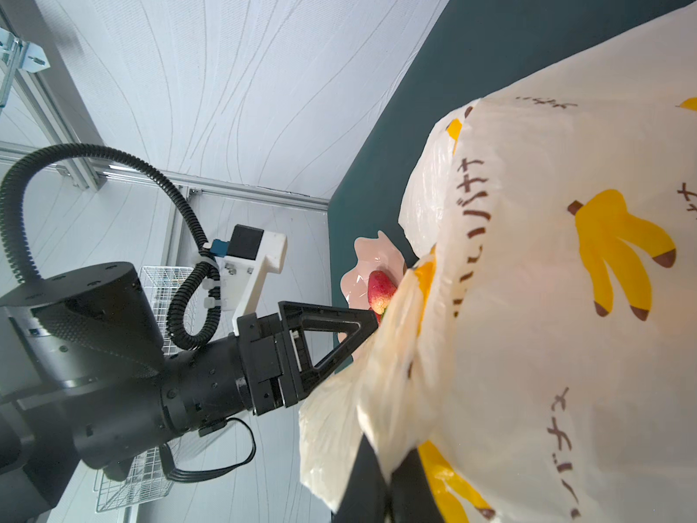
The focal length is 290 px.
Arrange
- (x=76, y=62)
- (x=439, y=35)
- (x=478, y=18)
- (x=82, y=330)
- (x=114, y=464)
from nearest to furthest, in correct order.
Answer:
(x=82, y=330), (x=114, y=464), (x=478, y=18), (x=439, y=35), (x=76, y=62)

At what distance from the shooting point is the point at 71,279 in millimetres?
204

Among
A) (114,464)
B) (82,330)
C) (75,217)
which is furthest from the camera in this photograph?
(75,217)

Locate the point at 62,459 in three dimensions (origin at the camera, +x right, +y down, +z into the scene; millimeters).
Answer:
(-176, 115, 210)

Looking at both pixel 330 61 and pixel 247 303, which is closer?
pixel 247 303

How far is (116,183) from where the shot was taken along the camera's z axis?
0.789 metres

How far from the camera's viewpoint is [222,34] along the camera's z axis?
49.1 centimetres

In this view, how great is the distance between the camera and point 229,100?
60.9 cm

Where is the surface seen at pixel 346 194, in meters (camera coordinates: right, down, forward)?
(-0.001, -0.176, 0.814)

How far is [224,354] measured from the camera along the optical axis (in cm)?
23.8

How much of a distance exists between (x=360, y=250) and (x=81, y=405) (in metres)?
0.417

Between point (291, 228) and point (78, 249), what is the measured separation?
0.469 meters

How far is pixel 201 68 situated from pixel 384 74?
0.331m

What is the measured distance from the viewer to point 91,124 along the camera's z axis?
645 mm

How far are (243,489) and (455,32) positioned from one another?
2.969ft

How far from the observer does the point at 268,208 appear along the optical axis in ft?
3.002

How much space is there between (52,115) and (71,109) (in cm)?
5.4

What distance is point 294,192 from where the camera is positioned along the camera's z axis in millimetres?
913

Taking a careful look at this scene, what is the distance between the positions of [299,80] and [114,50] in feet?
0.947

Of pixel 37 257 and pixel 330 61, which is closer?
pixel 330 61

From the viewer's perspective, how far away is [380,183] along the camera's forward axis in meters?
0.617

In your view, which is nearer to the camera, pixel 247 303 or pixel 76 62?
pixel 247 303

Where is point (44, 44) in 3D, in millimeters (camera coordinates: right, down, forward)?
(-455, -307, 494)
